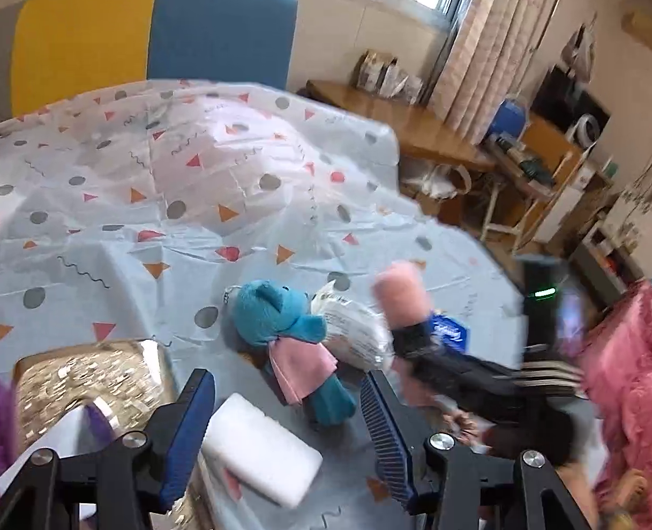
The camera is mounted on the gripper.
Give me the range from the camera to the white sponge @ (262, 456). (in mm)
222 mm

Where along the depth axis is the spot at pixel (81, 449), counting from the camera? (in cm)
11.5 cm

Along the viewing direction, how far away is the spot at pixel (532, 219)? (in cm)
172.2 cm

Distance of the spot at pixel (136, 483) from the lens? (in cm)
5.6 cm

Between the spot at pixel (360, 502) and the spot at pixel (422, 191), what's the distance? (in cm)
89.7 cm

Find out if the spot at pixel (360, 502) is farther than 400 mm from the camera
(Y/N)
N

